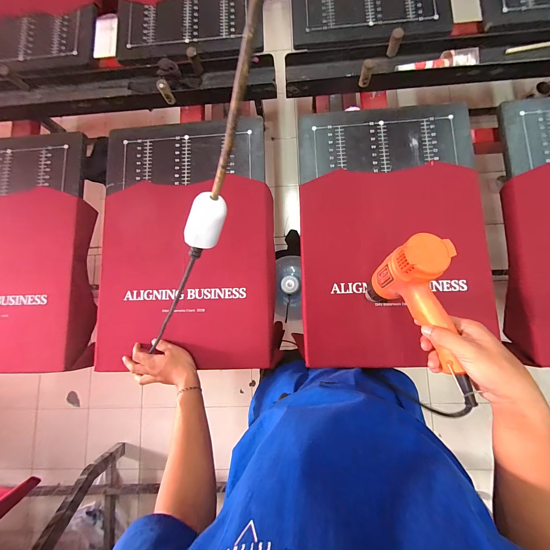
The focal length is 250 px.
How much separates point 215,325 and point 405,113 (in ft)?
2.209

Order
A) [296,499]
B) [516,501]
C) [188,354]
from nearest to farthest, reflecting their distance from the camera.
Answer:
[296,499] < [516,501] < [188,354]

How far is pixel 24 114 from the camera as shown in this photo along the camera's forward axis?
0.781m

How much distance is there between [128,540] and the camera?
0.294 meters

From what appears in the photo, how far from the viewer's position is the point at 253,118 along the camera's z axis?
0.635 meters

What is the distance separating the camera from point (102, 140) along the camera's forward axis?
72.9 cm

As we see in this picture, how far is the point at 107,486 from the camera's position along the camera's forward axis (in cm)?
141.6

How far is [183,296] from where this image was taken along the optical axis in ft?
1.943

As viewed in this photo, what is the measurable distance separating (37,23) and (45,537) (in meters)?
1.826

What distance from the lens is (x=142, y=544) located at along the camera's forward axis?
28.4 centimetres

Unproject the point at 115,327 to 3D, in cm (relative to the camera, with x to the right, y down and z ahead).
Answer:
(-37.3, 12.3, 61.0)

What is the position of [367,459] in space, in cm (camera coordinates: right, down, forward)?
(9.9, 19.6, 27.1)

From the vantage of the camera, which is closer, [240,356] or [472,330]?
[472,330]

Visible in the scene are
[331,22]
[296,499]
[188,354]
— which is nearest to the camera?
[296,499]

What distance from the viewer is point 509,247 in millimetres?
573

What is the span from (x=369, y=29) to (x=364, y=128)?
286 millimetres

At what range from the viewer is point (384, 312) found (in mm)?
547

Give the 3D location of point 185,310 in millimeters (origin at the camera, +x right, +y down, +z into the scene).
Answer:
(-201, 79, 583)

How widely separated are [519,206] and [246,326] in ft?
2.179

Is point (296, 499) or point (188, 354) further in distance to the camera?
point (188, 354)

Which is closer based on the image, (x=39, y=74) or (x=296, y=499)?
(x=296, y=499)

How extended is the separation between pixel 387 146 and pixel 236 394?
1381 millimetres

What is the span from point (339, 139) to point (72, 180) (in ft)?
2.228
